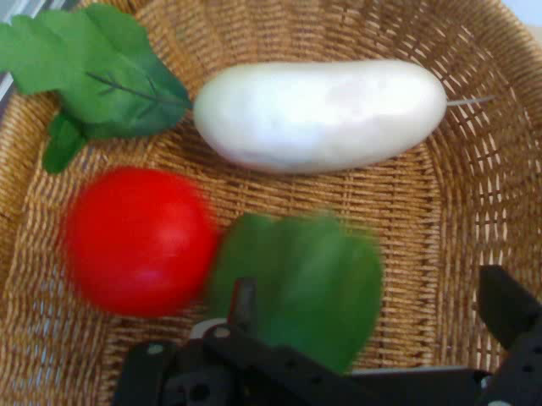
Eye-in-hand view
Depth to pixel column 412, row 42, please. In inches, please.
11.1
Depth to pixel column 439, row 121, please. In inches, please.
10.4
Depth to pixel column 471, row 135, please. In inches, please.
10.8
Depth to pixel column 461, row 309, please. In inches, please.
10.2
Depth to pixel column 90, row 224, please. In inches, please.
8.7
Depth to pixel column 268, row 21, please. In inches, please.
11.8
